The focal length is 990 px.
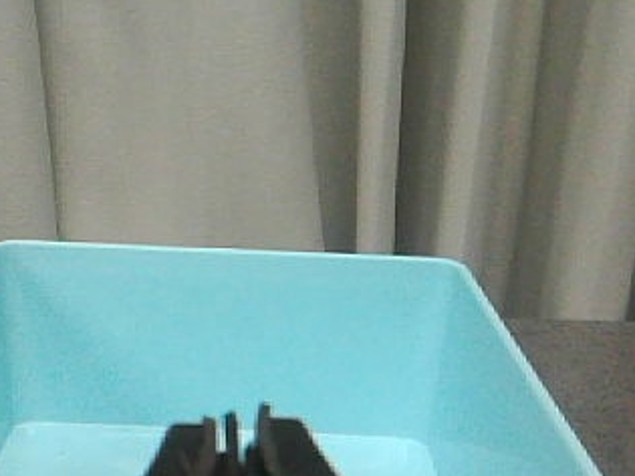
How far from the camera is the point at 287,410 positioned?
0.528 m

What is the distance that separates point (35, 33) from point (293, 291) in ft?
0.852

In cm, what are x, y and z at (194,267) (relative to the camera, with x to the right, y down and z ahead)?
(-6.3, 1.5, 50.0)

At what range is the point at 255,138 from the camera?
660 mm

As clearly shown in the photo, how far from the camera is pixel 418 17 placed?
0.671 meters

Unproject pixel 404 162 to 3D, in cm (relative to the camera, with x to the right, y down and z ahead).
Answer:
(6.0, -5.3, 70.3)

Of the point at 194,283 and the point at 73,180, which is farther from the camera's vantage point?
the point at 73,180

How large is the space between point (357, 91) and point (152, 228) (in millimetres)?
170

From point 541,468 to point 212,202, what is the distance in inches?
14.49

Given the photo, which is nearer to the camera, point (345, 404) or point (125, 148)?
point (345, 404)

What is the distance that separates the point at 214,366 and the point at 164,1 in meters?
0.253

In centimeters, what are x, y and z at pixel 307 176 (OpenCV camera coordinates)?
(-0.7, -4.2, 67.3)

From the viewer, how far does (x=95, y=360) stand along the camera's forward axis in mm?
512

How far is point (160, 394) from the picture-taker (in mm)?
520

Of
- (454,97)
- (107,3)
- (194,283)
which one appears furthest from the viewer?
(454,97)

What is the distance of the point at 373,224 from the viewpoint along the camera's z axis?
0.684 meters

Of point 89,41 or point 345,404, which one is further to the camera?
point 89,41

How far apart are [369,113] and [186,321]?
22.2cm

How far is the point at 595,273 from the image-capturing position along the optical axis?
0.722 meters

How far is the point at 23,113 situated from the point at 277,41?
171 mm

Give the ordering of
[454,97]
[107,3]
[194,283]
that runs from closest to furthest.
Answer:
1. [194,283]
2. [107,3]
3. [454,97]

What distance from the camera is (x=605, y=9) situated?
0.675 m

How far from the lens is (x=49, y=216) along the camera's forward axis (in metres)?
0.661
